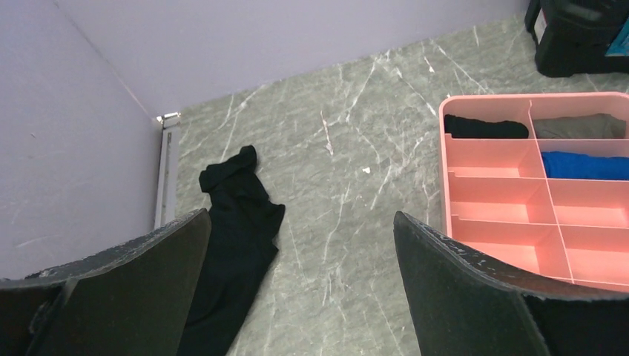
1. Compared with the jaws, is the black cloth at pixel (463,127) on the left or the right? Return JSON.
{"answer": "right"}
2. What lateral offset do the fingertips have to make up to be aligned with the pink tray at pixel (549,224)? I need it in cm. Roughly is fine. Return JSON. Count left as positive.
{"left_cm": -26}
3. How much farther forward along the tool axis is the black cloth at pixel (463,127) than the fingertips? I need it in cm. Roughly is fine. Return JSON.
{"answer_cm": 26}
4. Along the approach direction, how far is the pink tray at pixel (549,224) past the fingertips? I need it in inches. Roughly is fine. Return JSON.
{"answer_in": 4}
